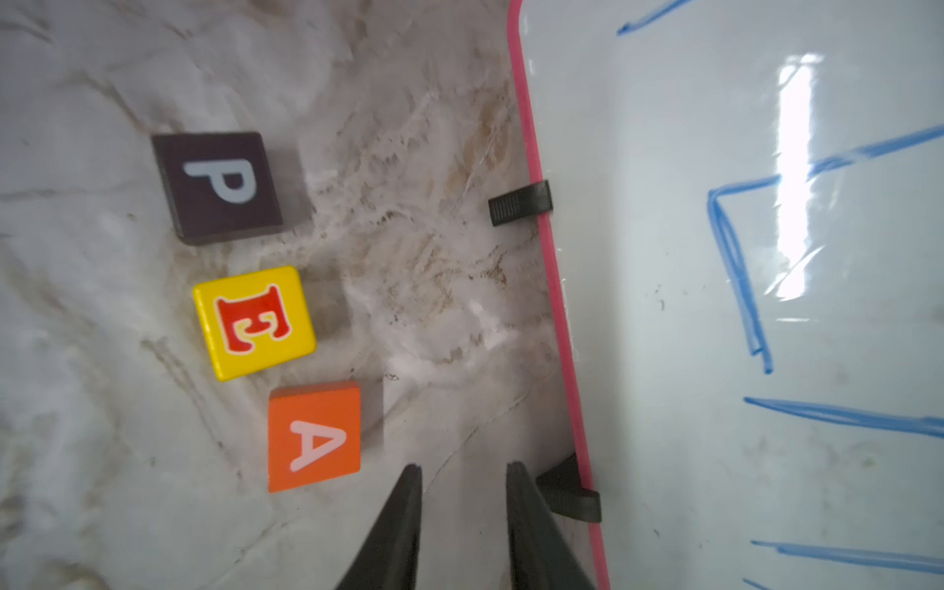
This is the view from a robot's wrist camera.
[request] Treated as a south-up map, would the block near (250,308) lie to the north of the cube near (214,166)?
A) no
B) yes
[reply] B) yes
[request] If this image were rotated 180 degrees, which side of the block near (250,308) would the gripper be on, left or right?
A) right
B) left
[reply] B) left
[request] Taking leftward in the camera view as positive, is the sideways position of the cube near (214,166) minus that of the gripper negative or positive?
A) positive
B) negative
[reply] A) positive
